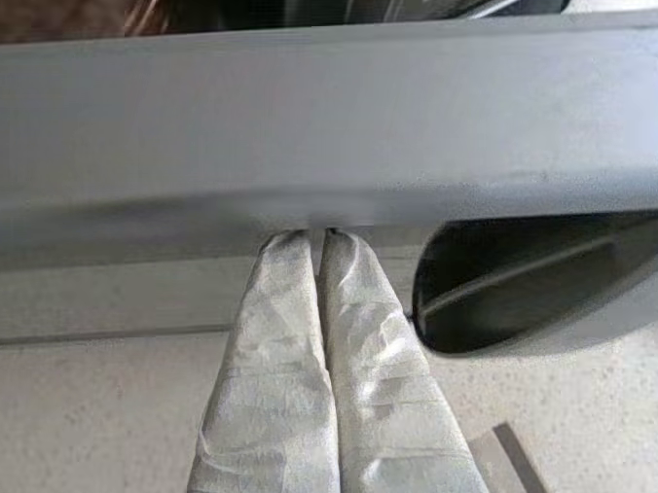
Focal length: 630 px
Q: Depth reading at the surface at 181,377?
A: 36.5 centimetres.
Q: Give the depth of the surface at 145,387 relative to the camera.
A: 36.1 centimetres.
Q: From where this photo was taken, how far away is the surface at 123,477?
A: 34.8 centimetres.
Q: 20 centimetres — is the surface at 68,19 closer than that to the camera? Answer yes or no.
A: No.
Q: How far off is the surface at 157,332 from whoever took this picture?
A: 36.7 centimetres.
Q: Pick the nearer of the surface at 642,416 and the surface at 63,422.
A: The surface at 63,422.
